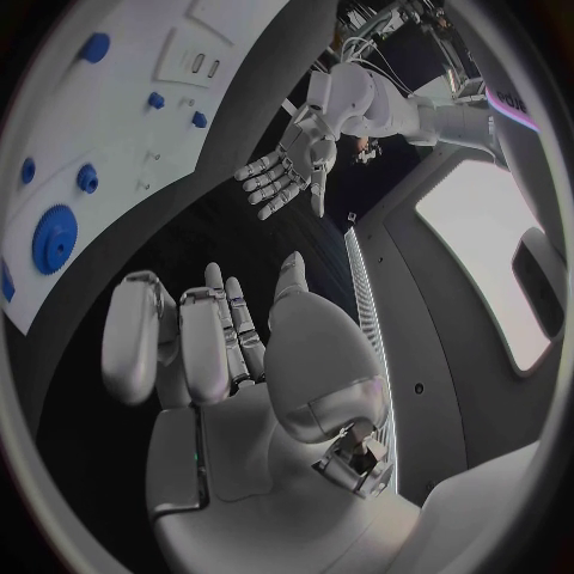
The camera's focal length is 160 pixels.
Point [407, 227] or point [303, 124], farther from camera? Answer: Point [407, 227].
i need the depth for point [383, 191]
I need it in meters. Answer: 2.75 m.
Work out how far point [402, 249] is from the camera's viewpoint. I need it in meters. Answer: 1.98 m.
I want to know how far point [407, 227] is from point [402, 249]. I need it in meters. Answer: 0.36 m.
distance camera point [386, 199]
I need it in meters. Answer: 2.70 m.
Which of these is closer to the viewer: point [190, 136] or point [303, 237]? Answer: Point [190, 136].
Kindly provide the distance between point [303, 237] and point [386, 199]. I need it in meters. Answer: 2.47 m.
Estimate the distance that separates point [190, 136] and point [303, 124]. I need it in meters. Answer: 0.20 m.
